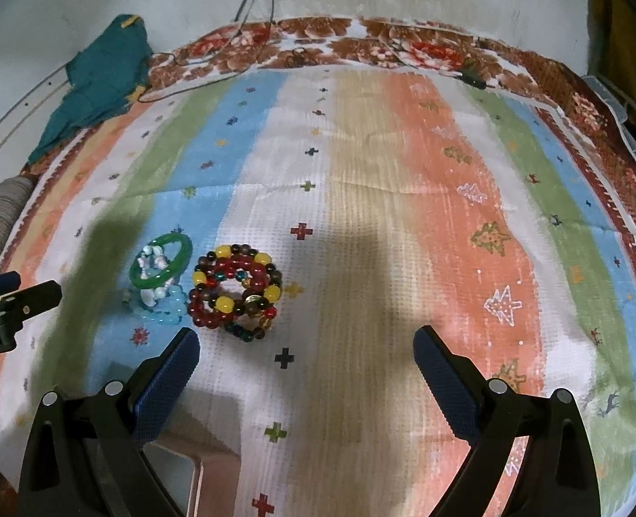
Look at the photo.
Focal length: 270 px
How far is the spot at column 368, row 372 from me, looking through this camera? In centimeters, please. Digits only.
18.0
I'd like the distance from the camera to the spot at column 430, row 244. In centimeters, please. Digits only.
23.2
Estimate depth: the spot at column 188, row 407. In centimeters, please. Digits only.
17.0
